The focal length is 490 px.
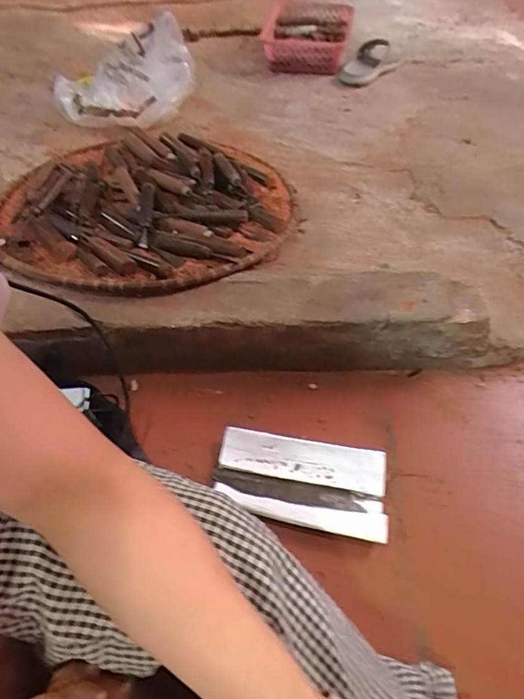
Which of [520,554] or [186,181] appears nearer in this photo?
[520,554]

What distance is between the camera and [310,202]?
92.2 cm

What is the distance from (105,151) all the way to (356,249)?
0.52 meters

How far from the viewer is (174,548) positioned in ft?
1.06

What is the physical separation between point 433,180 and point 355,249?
13.21 inches

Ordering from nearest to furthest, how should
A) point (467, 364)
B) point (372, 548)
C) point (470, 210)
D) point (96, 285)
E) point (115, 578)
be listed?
point (115, 578)
point (372, 548)
point (96, 285)
point (467, 364)
point (470, 210)

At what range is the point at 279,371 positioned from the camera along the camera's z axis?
71.9 centimetres

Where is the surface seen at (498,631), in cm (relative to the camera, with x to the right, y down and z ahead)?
(25.7, 30.6, 52.4)

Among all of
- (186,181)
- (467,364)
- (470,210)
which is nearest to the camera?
(467,364)

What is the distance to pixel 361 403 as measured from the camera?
701 millimetres

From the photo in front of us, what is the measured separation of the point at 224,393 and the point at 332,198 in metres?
0.48

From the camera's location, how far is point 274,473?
62.0 cm

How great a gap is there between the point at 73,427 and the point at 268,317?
0.38 m

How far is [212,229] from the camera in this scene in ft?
2.49

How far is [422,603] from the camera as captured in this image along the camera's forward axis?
540 mm

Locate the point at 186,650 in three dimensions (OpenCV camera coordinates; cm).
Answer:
(-4.8, 19.0, 30.6)

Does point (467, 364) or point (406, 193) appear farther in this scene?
point (406, 193)

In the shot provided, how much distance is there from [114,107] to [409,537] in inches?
38.36

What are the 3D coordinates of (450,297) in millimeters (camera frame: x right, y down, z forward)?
(282, -78, 726)

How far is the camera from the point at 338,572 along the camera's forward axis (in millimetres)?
546

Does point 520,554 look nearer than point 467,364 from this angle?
Yes

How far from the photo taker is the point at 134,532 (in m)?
0.32

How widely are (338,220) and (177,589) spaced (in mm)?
719
